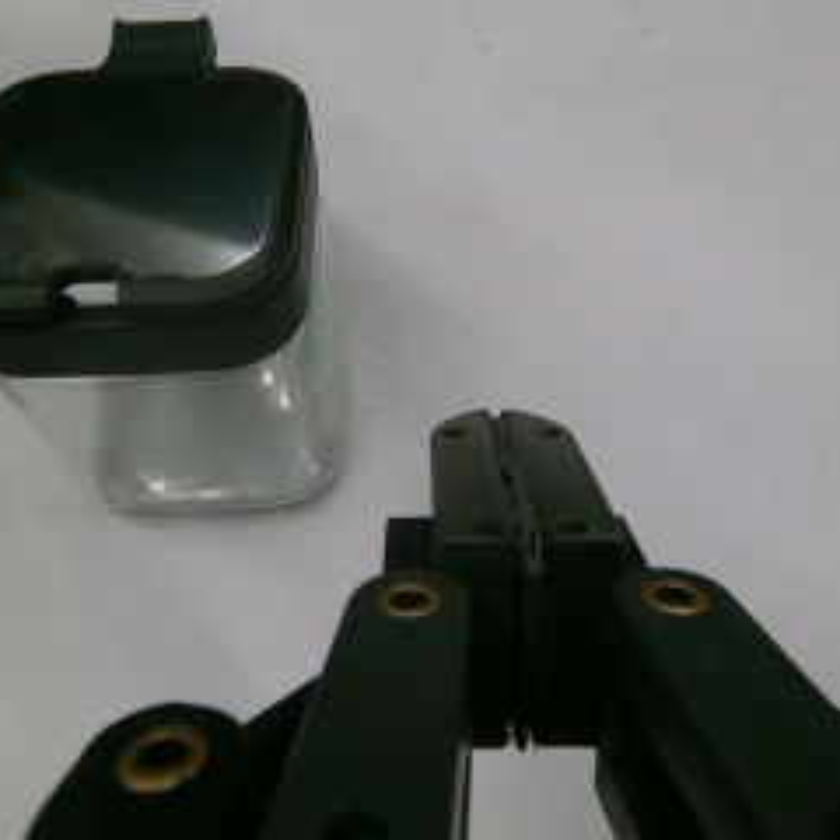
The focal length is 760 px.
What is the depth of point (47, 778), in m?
0.173
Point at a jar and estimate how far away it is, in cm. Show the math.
Pixel: (197, 428)
Edges: (90, 72), (153, 512)
Size in pixels = sqrt((153 - 90)^2 + (512 - 72)^2) = 444 px
Actual size: about 10.8 cm
Distance from the camera = focal length * actual size / size in pixels = 760 * 10.8 / 444 = 18.5 cm
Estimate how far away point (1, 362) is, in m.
0.146
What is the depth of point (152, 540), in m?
0.204
